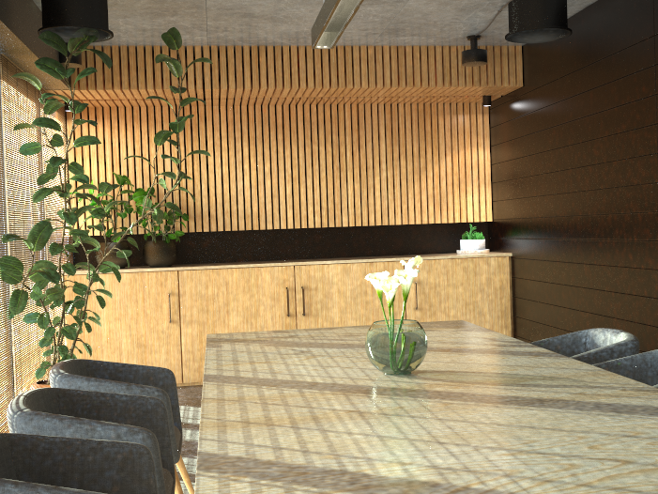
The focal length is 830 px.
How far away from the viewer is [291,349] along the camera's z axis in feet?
15.8

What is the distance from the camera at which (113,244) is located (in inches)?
352

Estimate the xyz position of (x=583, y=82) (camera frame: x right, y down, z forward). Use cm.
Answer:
(228, -148, 739)

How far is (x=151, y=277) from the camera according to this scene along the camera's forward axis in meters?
8.85

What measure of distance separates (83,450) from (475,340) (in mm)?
2526

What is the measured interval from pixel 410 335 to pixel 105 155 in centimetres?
661

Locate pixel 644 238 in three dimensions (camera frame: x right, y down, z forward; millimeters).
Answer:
(2464, -70, 6435)

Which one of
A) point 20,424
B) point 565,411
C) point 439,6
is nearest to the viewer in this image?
point 565,411

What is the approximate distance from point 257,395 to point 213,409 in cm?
29

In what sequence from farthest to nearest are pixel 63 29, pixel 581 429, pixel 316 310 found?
pixel 316 310 → pixel 63 29 → pixel 581 429

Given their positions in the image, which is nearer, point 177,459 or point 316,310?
point 177,459

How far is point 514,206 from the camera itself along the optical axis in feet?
30.2

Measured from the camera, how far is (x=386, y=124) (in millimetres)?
9769

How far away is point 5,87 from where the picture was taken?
661cm

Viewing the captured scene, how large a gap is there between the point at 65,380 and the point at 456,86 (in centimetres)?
569

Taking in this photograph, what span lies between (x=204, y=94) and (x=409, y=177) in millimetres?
2580

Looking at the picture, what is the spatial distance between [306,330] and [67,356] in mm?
2307

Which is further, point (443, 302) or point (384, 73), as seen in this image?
point (443, 302)

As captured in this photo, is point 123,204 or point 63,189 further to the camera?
point 123,204

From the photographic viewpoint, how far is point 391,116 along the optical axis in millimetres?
9814

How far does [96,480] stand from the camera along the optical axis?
3.11 meters

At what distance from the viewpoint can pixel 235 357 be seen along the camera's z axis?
4.61 m

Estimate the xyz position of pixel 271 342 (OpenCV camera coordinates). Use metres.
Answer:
(-0.35, 0.59, 5.17)
